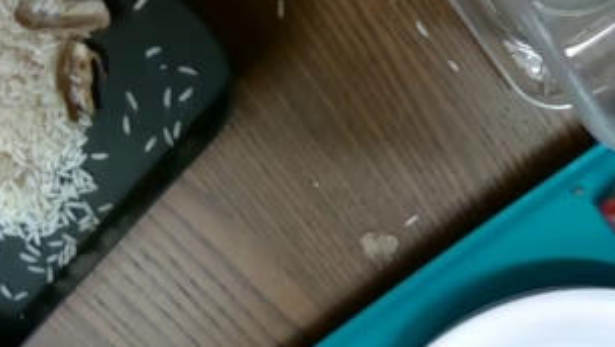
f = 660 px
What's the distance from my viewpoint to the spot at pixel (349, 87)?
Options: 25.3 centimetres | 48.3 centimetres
25.3 centimetres
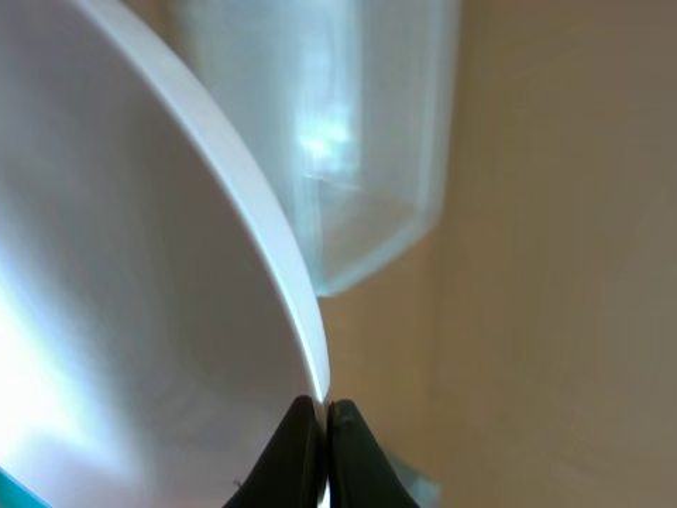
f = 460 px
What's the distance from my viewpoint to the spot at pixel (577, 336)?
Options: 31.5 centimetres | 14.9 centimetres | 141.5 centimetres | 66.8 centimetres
66.8 centimetres
